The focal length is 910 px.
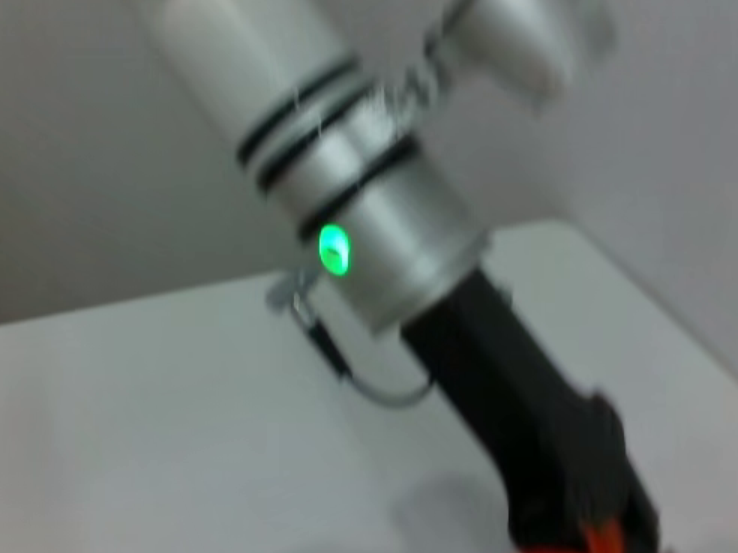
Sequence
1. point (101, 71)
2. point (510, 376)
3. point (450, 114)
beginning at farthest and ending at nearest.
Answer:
point (101, 71)
point (450, 114)
point (510, 376)

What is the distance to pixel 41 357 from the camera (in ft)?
2.383

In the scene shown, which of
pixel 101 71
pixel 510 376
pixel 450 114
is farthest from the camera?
pixel 101 71

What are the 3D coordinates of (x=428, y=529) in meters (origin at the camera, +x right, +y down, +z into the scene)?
(0.037, 0.159, 0.575)

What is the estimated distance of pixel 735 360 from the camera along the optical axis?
2.225 ft

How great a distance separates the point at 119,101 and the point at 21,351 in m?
0.829

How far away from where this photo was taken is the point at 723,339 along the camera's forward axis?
0.685 meters

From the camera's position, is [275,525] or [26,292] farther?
[26,292]

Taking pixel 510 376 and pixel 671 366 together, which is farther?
pixel 671 366

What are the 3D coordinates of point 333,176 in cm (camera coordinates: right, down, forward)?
(-1.4, -4.1, 37.0)

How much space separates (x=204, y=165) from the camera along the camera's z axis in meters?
1.559

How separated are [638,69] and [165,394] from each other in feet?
1.436

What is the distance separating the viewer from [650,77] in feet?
2.259

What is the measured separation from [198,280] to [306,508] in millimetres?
1159

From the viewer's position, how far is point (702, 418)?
2.158ft

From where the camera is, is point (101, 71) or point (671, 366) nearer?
point (671, 366)

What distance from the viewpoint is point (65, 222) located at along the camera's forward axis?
5.248ft

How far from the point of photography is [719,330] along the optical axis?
27.09 inches

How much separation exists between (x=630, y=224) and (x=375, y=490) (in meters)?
0.328

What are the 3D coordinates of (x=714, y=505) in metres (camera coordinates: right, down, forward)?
(0.222, 0.147, 0.592)

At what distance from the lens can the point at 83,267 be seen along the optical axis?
1663 mm

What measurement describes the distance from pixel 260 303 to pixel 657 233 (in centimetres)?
33.5

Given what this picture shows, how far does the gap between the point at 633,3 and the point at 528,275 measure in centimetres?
24.9
